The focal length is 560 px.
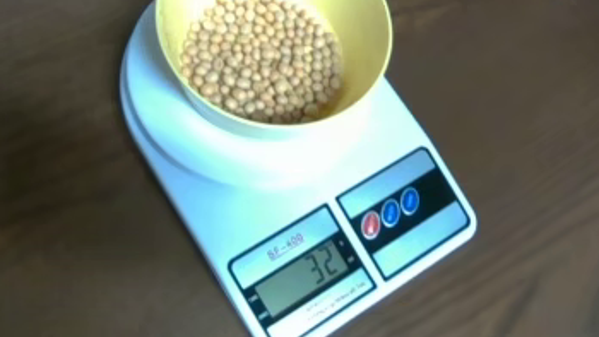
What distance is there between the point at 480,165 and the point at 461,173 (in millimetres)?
15

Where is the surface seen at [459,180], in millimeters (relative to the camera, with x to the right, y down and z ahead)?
(101, 8, 365)

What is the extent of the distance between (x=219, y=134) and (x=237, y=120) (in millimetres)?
35

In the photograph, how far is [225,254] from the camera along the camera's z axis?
0.968ft

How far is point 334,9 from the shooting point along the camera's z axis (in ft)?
1.06

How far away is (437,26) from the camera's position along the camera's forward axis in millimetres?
404

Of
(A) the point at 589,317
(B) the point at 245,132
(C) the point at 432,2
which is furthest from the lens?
(C) the point at 432,2

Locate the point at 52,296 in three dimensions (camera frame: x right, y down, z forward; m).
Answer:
(-0.135, 0.070, 0.290)

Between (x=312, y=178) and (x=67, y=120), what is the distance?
0.15 m

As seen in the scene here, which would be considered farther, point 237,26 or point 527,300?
point 527,300

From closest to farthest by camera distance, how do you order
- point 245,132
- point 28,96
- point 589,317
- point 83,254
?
point 245,132 < point 83,254 < point 28,96 < point 589,317

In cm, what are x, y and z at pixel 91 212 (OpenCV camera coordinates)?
(-12.0, 2.5, 31.0)

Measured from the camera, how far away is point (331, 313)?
0.30 meters

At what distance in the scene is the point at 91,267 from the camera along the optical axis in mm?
300

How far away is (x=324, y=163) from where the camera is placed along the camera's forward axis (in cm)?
31.6

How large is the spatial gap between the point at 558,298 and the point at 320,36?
0.22m

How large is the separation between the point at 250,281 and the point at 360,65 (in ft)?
0.43

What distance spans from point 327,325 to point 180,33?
177 mm

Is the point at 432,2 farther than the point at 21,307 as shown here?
Yes

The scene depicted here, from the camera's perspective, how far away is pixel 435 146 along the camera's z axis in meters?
0.37

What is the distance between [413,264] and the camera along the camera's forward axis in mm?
323

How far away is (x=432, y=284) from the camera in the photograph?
337 mm

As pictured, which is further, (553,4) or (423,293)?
(553,4)
